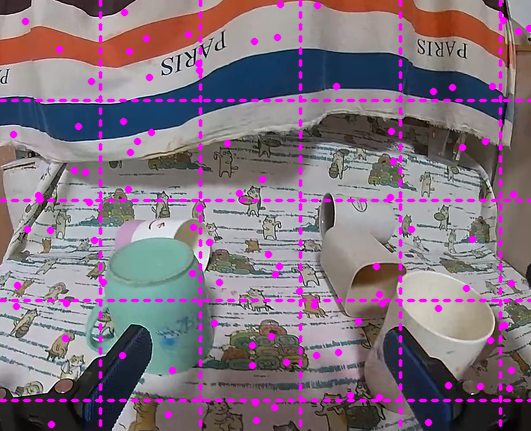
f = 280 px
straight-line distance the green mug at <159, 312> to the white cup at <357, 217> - 321 mm
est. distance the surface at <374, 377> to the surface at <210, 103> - 363 mm
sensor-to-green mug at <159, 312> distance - 171 mm
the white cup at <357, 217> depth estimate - 403 mm
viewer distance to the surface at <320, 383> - 192 mm
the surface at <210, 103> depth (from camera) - 346 mm
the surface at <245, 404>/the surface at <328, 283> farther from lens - The surface at <328, 283>
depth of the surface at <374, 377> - 176 mm
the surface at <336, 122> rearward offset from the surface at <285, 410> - 426 mm
